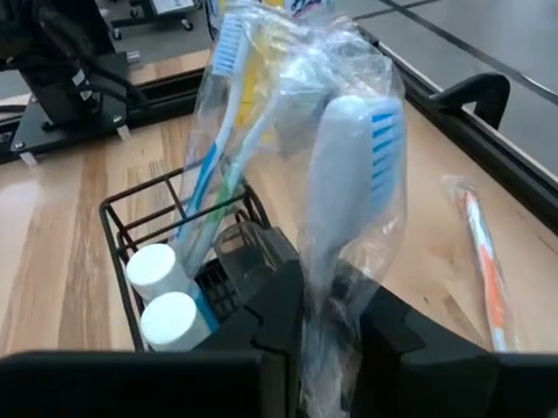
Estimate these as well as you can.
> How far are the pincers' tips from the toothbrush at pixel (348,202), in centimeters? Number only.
3.8
